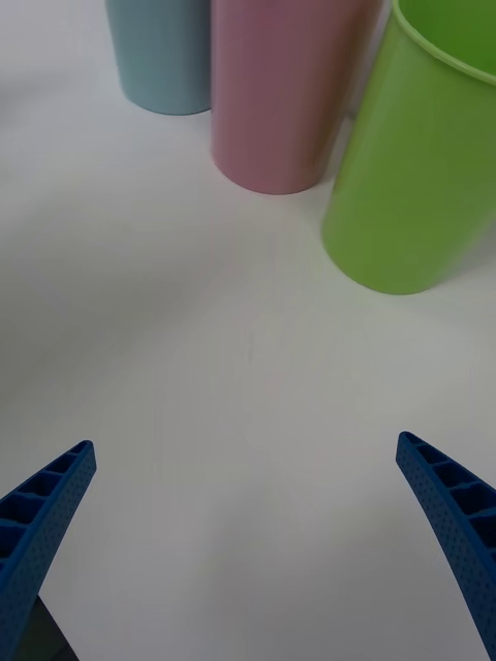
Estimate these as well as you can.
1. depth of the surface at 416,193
The depth is 0.308 m.
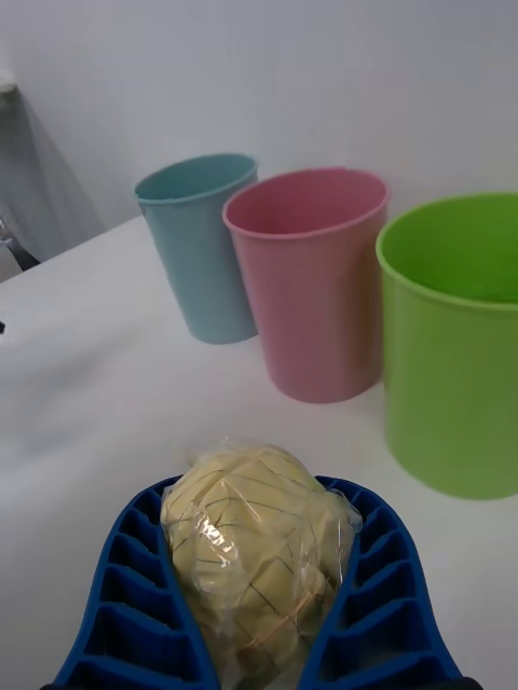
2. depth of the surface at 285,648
The depth is 0.093 m.
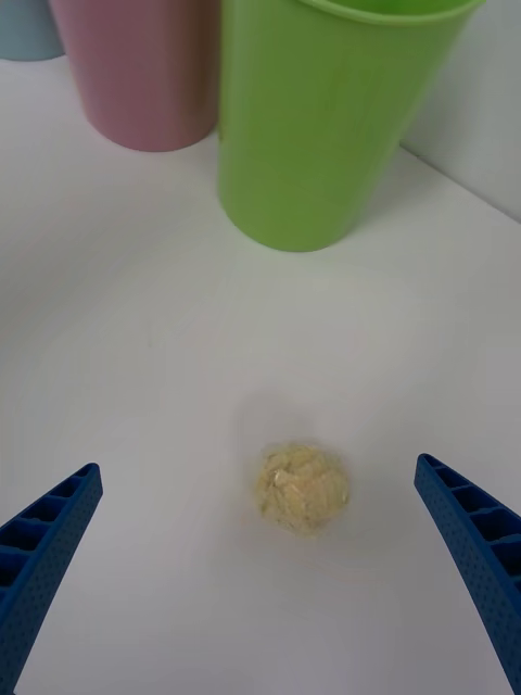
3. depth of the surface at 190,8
The depth is 0.328 m.
